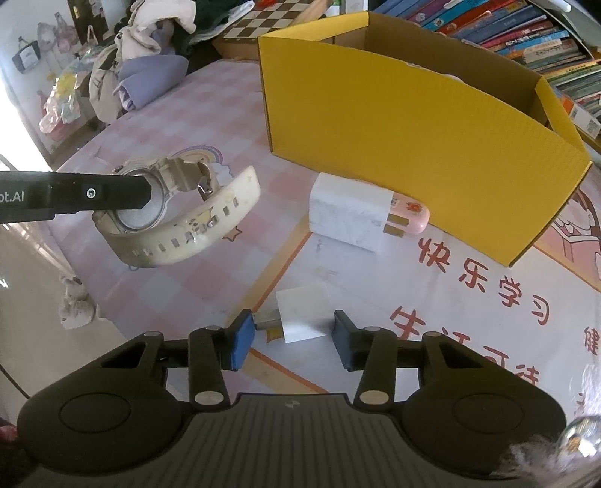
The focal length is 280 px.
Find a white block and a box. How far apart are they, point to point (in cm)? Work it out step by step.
White block: pixel (347, 210), depth ≈ 16.9 cm
Box: pixel (351, 107), depth ≈ 16.8 cm
Offset in the image plane ≈ 7.2 cm
Depth offset = 16.9 - 16.8 = 0.1 cm
Distance = √(offset in the image plane² + depth offset²) = √(7.2² + 0.1²) = 7.2 cm
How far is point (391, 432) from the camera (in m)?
0.045
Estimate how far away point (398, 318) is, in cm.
16.7
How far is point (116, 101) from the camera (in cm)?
46.8
